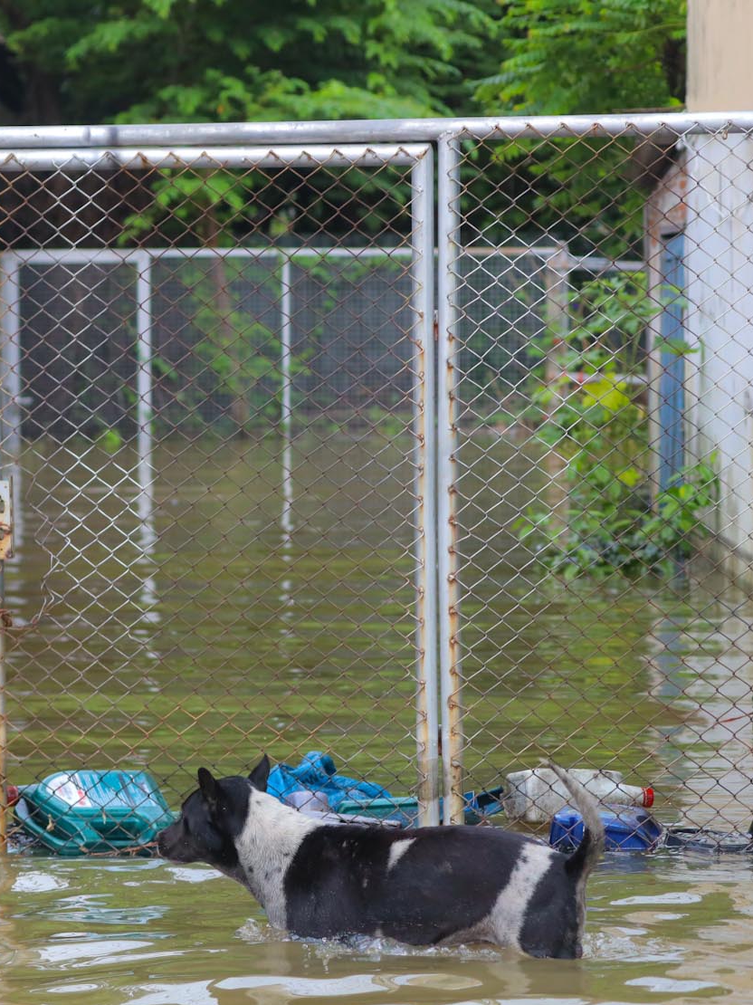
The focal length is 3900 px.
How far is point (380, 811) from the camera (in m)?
12.430
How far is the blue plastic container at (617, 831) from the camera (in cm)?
1219.5
